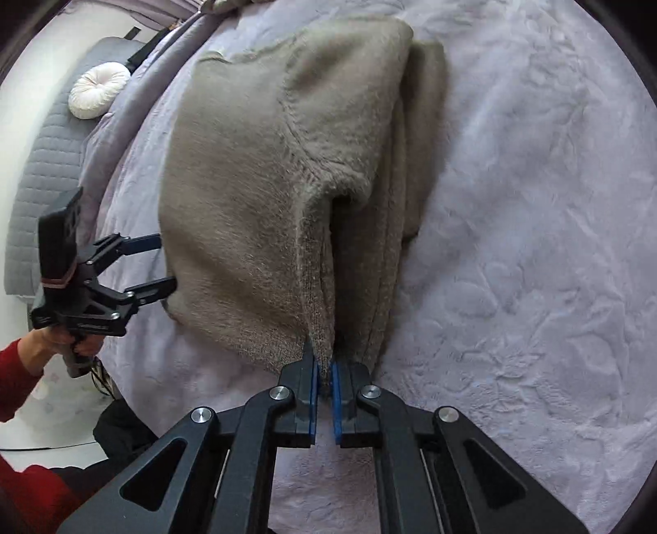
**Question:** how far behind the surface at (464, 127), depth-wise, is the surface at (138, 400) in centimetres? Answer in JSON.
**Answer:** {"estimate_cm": 15.9}

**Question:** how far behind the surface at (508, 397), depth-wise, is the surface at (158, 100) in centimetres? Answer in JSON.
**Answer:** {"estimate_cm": 30.3}

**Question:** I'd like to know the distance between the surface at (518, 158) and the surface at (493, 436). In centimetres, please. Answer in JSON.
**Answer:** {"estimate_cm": 13.7}

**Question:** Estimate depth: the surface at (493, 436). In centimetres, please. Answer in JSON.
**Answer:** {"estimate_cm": 8.3}

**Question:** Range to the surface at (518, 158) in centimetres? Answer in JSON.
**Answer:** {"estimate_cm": 8.9}

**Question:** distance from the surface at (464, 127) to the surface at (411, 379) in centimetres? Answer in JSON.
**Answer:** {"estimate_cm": 14.0}

